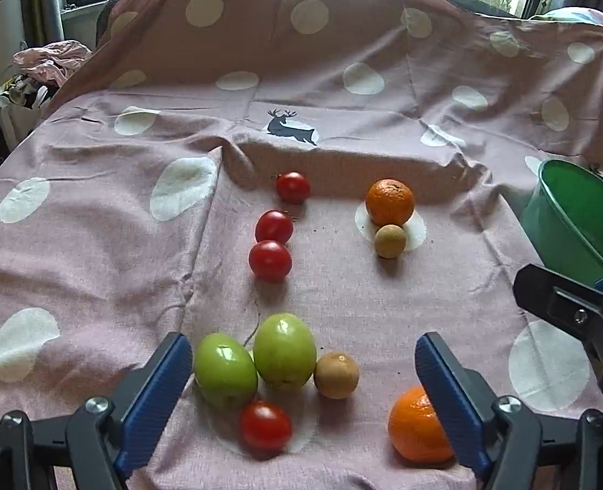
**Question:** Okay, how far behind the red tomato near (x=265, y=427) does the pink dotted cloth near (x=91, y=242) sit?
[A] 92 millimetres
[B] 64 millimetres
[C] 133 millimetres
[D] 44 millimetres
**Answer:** A

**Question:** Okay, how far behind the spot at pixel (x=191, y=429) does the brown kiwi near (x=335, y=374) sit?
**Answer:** 23 millimetres.

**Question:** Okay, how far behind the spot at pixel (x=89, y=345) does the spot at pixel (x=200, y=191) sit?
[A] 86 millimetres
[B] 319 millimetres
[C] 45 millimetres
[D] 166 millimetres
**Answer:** A

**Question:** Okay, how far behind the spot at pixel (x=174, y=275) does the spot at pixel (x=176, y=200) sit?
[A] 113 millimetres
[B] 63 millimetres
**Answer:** B

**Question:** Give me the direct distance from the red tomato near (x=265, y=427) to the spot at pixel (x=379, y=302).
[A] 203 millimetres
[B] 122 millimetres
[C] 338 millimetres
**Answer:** B

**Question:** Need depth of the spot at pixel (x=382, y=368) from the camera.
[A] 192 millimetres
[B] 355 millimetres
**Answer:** A

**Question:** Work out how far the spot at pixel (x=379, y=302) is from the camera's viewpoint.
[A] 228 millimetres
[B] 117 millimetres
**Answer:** A

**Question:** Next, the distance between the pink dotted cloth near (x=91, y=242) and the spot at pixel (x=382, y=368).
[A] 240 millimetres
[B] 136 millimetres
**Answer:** A

